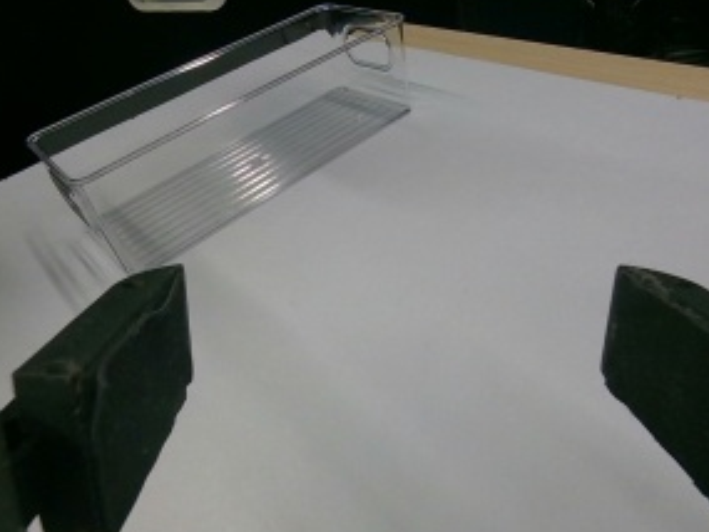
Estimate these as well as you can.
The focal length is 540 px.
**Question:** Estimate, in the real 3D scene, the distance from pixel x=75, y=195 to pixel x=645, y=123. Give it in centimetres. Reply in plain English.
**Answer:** 35.6 centimetres or so.

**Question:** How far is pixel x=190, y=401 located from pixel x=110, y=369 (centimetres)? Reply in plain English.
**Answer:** Roughly 19.5 centimetres in a straight line.

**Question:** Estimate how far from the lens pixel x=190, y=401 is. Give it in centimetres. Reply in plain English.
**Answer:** About 25.1 centimetres from the camera.

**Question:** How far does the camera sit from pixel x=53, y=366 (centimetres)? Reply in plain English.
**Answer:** Depth: 6.4 centimetres.

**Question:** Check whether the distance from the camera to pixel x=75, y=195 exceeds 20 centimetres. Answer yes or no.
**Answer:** yes

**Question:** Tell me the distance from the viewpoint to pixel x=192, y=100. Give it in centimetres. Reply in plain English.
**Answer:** Depth: 38.8 centimetres.

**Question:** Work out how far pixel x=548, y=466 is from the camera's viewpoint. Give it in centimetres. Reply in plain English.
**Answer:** That's 19.9 centimetres.

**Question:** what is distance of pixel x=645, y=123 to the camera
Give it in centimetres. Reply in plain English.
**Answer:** Pixel x=645, y=123 sits about 35.5 centimetres away.

